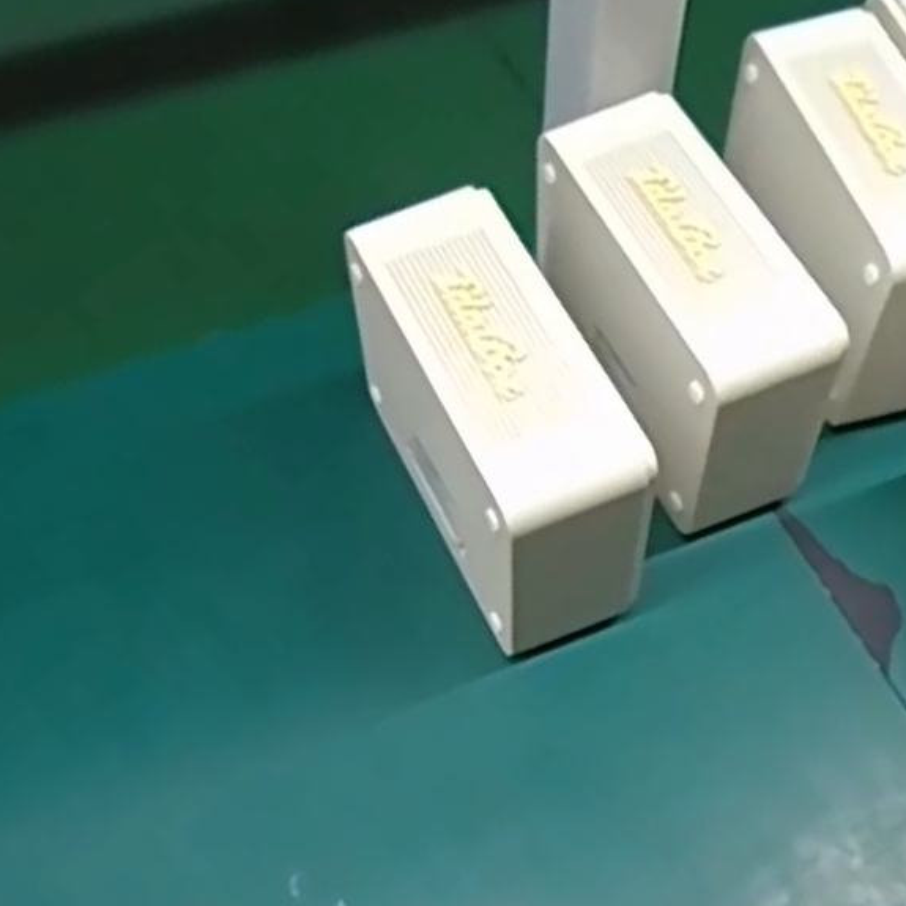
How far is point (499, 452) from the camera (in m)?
0.412
